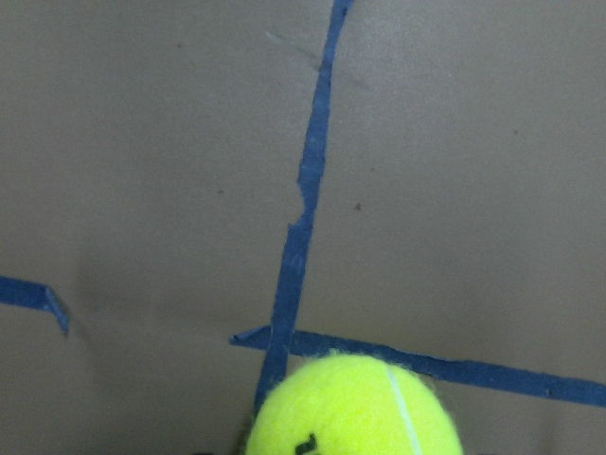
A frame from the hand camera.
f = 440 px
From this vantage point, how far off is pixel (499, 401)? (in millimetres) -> Somewhere near 178 mm.
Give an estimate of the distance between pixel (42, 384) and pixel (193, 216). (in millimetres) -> Around 85 mm, point to point.
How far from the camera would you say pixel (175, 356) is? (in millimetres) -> Depth: 169 mm.
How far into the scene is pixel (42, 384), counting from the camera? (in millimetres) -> 165 mm from the camera.
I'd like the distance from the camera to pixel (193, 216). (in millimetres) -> Maybe 171 mm.
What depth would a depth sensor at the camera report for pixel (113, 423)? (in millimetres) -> 166 mm or so.
